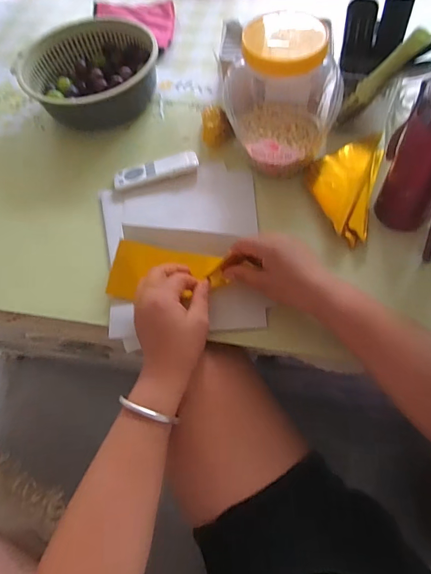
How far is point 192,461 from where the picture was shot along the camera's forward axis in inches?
17.04

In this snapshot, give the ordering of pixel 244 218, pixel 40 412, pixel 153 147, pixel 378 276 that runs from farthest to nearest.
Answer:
pixel 40 412 > pixel 153 147 > pixel 244 218 > pixel 378 276

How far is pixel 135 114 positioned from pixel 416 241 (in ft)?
1.610

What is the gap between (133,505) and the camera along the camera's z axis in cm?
35.6

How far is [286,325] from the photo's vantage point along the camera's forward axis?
45.0 cm

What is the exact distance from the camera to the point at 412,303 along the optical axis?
45.4cm

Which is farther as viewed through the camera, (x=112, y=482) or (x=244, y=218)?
(x=244, y=218)

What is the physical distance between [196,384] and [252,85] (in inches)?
17.32

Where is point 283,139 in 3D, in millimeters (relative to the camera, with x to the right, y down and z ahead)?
(97, -211, 499)

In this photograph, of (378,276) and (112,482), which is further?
(378,276)

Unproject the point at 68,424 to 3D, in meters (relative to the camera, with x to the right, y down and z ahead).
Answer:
(-0.359, 0.325, 0.993)

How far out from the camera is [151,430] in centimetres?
37.3

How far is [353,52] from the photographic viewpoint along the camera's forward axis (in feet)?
1.684

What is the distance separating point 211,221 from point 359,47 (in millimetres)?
339

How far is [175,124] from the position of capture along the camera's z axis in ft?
2.001

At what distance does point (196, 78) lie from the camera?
0.652 m

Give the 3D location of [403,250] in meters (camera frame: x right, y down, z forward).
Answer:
(0.246, -0.051, 0.472)

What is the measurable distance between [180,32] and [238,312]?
634 mm

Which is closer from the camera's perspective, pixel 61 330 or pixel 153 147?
pixel 153 147

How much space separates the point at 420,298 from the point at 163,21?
2.348 ft

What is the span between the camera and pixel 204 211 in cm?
53.2

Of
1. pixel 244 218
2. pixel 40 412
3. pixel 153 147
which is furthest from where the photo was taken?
pixel 40 412

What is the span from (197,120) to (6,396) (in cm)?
79.1
